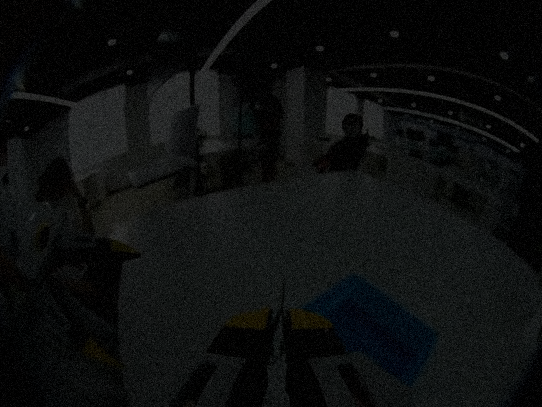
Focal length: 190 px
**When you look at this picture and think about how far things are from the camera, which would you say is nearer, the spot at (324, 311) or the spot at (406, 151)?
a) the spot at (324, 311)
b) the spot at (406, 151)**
a

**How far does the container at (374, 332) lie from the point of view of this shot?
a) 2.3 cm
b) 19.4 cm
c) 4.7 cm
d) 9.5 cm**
b

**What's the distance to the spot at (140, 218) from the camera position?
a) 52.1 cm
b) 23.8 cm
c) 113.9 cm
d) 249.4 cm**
a

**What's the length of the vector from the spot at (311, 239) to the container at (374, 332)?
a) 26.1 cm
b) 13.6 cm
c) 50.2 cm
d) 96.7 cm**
a

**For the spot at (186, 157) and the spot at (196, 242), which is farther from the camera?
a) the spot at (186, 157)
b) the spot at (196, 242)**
a

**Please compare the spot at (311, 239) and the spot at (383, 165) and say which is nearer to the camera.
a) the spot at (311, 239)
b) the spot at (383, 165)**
a

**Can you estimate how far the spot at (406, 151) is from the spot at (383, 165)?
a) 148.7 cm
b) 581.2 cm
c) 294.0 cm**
a

